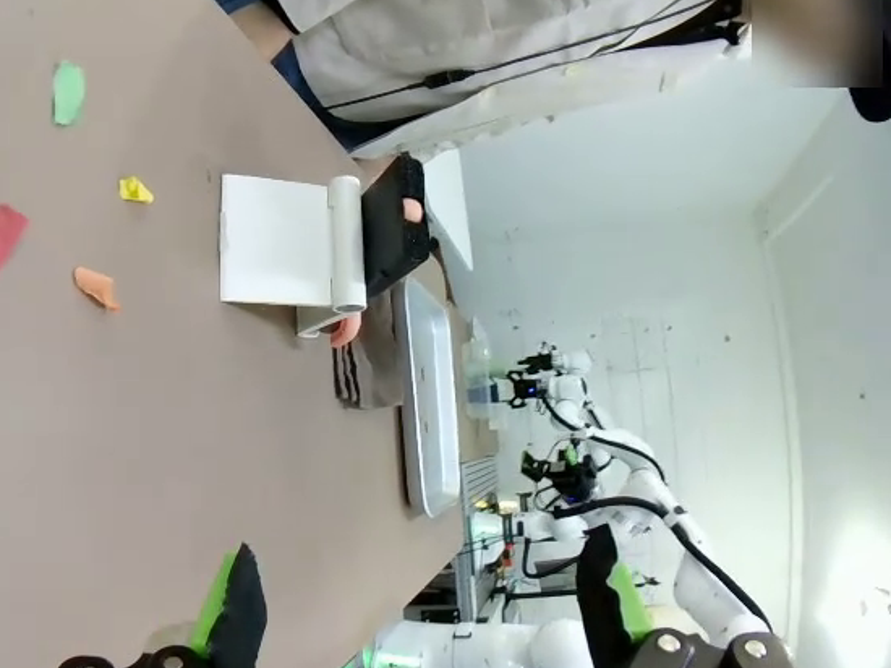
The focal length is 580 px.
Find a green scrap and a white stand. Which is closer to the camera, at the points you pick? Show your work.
Green scrap: pixel (68, 80), depth ≈ 26.2 cm
White stand: pixel (292, 234), depth ≈ 43.4 cm
Depths: 26.2 < 43.4
Answer: green scrap
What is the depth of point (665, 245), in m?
3.72
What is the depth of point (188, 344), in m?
0.37
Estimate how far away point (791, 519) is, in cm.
310.9
